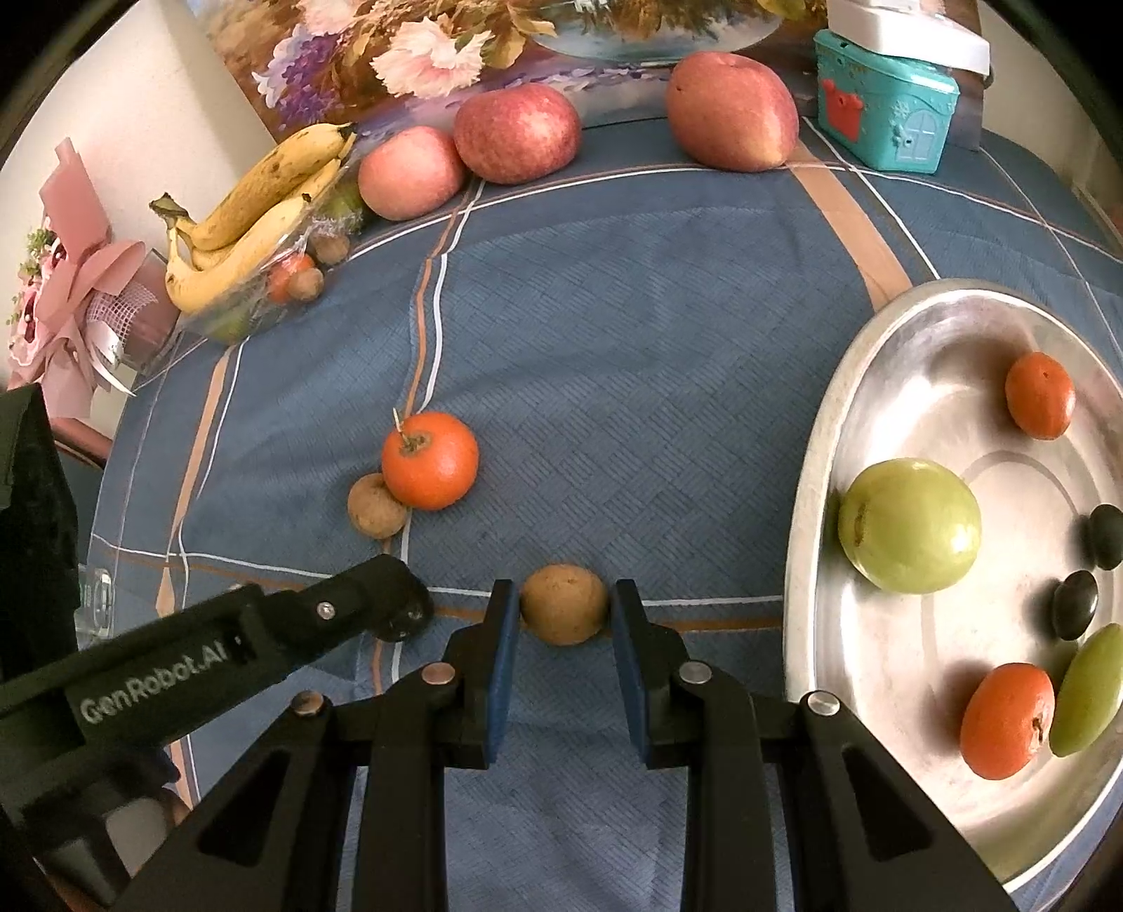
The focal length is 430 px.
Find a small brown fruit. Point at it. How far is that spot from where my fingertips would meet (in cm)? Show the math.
Where the fingertips would meet: pixel (563, 600), depth: about 12.9 cm
Small brown fruit: pixel (563, 605), depth: about 11.9 cm
Forward = object depth - fingertip depth = 11.9 - 12.9 = -1.0 cm
Right of the fingertips: about 0.0 cm
Down from the fingertips: about -0.1 cm
Straight-line distance = sqrt(forward^2 + right^2 + down^2) = sqrt((-1.0)^2 + 0.0^2 + (-0.1)^2) = 1.0 cm
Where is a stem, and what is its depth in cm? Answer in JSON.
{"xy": [406, 440], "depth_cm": 14.1}
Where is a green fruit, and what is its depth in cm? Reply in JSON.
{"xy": [909, 525], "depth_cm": 8.2}
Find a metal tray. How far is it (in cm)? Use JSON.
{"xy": [829, 420], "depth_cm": 9.9}
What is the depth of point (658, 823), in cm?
10.2
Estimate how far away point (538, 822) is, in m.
0.112
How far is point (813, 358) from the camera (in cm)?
13.1
